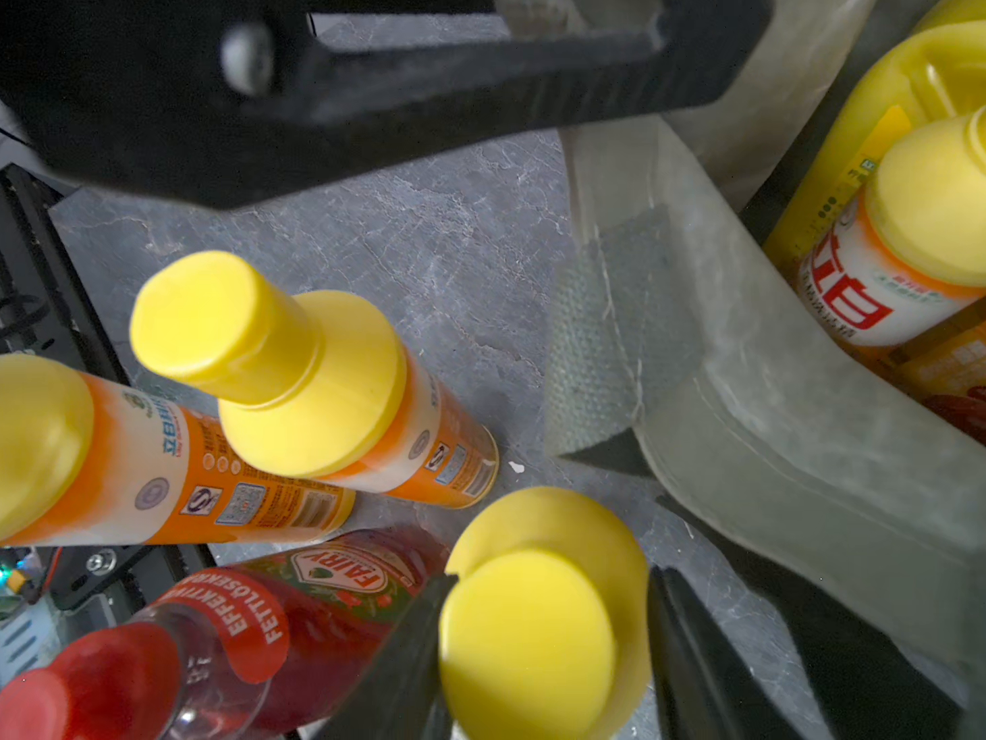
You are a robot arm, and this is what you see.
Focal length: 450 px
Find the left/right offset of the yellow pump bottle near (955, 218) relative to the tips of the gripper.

Around 0.116 m right.

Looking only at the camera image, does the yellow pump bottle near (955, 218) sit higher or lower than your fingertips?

In the camera image, the yellow pump bottle near (955, 218) appears higher than the fingertips.

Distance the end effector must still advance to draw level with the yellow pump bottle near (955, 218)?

Something like 0.070 m.

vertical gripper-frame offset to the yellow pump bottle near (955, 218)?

Roughly 0.057 m up.

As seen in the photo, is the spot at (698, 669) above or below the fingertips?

In the photo, the spot at (698, 669) is below the fingertips.

